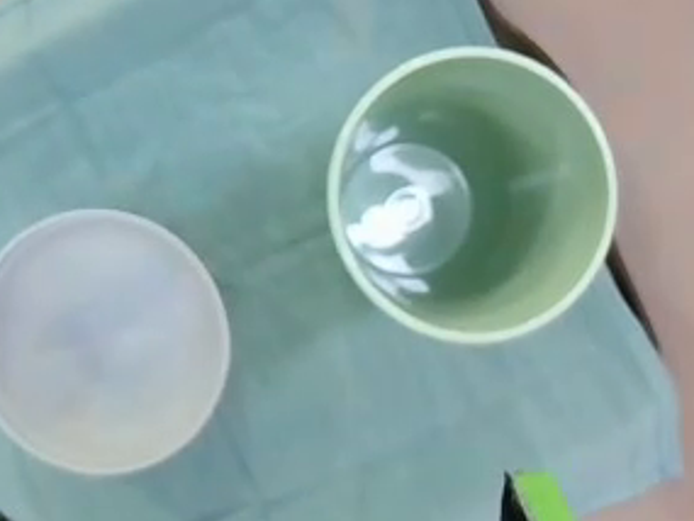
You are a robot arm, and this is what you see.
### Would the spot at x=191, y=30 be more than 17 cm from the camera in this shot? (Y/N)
Y

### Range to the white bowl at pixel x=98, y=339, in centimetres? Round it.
39

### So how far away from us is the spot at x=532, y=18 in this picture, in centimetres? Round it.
44

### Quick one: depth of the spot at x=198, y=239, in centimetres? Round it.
40

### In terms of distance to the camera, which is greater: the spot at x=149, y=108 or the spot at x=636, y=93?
spot at x=636, y=93

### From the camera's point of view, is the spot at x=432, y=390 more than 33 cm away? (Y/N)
Y

